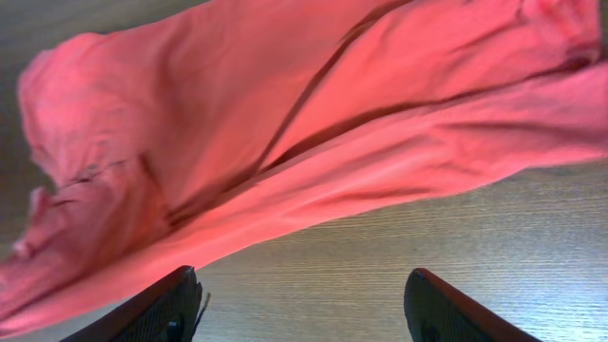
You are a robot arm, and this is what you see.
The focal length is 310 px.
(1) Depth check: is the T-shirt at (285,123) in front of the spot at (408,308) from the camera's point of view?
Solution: No.
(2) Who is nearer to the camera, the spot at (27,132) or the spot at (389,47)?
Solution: That's the spot at (389,47).
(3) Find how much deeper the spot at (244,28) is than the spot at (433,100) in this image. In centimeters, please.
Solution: Estimated 6.3 centimetres.
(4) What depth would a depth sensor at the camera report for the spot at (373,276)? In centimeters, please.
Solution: Roughly 29.8 centimetres.
